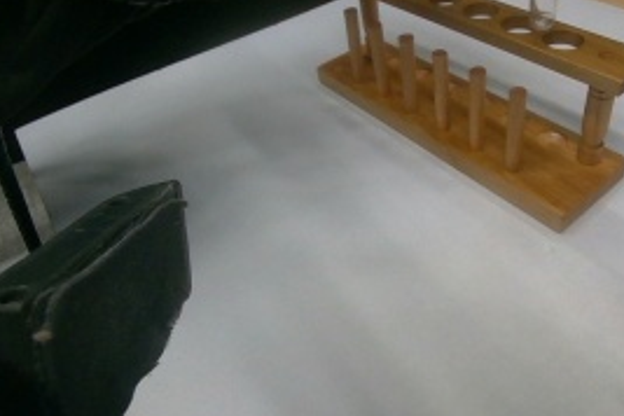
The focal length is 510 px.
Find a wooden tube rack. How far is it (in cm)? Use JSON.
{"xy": [550, 167], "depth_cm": 30.9}
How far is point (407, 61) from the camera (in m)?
0.335
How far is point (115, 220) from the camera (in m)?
0.072
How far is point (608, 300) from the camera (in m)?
0.254
